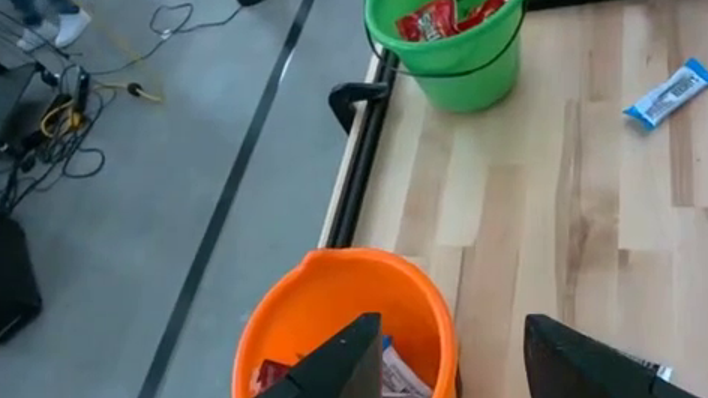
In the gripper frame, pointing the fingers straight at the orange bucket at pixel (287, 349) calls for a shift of 0.113 m to the left and 0.158 m down.
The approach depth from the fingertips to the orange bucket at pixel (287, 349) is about 0.251 m.
